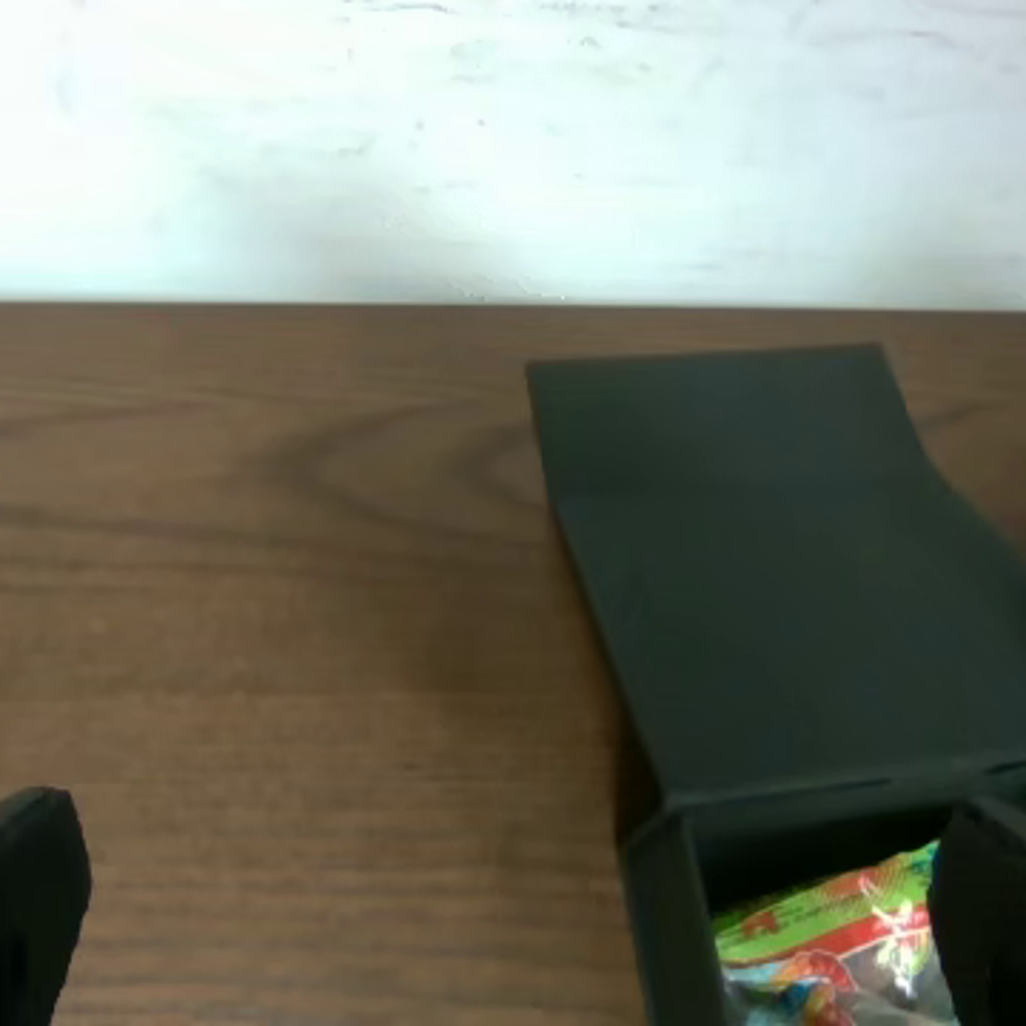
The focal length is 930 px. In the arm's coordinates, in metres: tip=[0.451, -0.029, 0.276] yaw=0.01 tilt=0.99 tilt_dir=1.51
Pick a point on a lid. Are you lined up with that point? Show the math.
Lid: at (847, 645)
Where the gripper would land if it went straight down: (413, 992)
Error right in the picture ≈ 0.160 m
Error up in the picture ≈ 0.120 m
Picture right, in the arm's axes = (cos(yaw), sin(yaw)) = (cos(0.01), sin(0.01)) = (1.000, 0.010)
Picture up, in the arm's axes = (-sin(yaw), cos(yaw)) = (-0.010, 1.000)
Move = error right × picture right + error up × picture up = 0.160 × (1.000, 0.010) + 0.120 × (-0.010, 1.000) = (0.159, 0.122) m
New position = tip + move = (0.451, -0.029) + (0.159, 0.122) = (0.610, 0.093) m
Distance to move = √(0.159² + 0.122²) = 0.200 m
Lined up (within 0.02 m)? 0.200 ≥ 0.02, so no
